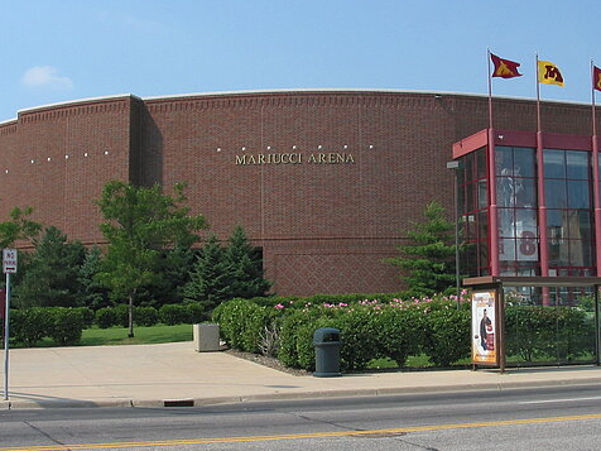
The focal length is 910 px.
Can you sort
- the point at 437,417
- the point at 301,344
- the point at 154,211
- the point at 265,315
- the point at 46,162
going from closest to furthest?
the point at 437,417 < the point at 301,344 < the point at 265,315 < the point at 154,211 < the point at 46,162

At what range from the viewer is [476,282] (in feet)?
70.9

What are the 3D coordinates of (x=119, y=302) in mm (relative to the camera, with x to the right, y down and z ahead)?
(-9324, 3962, 48205)

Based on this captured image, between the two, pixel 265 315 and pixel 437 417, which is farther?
pixel 265 315

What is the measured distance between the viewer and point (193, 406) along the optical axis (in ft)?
54.9

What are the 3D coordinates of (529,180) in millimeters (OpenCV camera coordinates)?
(12474, -2465, 48740)

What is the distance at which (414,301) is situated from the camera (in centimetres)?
3114

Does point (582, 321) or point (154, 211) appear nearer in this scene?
point (582, 321)

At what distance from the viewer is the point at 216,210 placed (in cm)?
5276

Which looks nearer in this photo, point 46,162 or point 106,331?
point 106,331

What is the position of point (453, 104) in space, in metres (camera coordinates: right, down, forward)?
(9.12, -7.21, 53.45)

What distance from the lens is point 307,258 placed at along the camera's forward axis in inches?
2039

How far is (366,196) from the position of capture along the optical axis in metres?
52.1

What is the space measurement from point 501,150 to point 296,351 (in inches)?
1155

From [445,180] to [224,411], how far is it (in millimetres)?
38666

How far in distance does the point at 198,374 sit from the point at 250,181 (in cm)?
3118

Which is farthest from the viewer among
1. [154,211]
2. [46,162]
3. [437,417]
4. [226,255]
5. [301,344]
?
[46,162]

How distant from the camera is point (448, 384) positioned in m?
18.8

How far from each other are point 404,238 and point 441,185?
3.85 m

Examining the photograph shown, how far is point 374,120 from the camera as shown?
52693mm

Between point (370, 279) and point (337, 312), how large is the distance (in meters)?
28.6

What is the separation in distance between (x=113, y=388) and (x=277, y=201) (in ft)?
111

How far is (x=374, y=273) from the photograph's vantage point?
51.6 metres
